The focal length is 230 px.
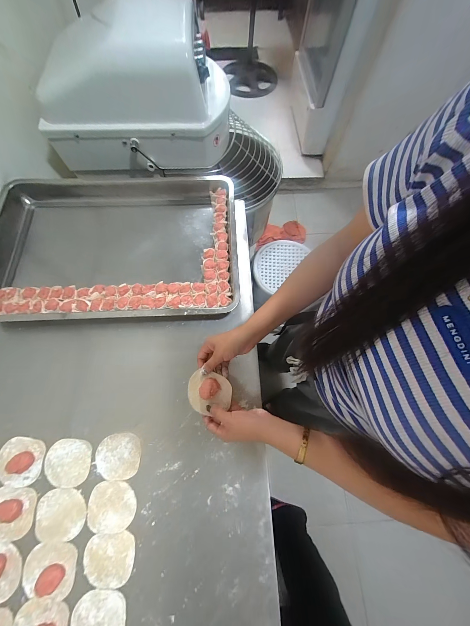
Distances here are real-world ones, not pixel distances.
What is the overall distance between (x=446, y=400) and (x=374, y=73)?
5.030 feet

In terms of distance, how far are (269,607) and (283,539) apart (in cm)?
61.3

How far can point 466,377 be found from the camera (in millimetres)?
155

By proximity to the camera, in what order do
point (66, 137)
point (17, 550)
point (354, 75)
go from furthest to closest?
point (354, 75) > point (66, 137) > point (17, 550)

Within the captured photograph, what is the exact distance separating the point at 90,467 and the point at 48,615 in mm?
204

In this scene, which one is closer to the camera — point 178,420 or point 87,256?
point 178,420

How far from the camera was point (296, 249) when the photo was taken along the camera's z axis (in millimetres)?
992

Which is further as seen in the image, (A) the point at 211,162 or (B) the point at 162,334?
(A) the point at 211,162

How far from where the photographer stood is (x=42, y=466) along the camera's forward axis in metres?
0.439

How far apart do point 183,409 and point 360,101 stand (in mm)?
1620

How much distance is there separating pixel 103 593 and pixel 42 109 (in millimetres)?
1237

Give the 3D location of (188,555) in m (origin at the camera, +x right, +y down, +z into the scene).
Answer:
(-0.081, 0.418, 0.402)

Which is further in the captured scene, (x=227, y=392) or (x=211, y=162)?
(x=211, y=162)

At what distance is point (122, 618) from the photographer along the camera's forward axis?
1.223 feet

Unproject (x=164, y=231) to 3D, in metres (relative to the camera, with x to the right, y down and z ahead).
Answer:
(-0.194, -0.223, 0.639)

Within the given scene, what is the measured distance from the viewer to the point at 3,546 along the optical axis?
397mm

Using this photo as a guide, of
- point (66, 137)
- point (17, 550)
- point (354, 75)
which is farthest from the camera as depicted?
point (354, 75)

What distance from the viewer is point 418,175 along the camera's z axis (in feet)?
0.636

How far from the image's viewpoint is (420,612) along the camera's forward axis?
41.06 inches

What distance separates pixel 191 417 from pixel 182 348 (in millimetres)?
144

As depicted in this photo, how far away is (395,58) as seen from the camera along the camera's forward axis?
3.316 ft

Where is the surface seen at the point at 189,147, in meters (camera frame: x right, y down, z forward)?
(-0.139, -0.505, 0.713)

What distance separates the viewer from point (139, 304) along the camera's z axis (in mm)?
519
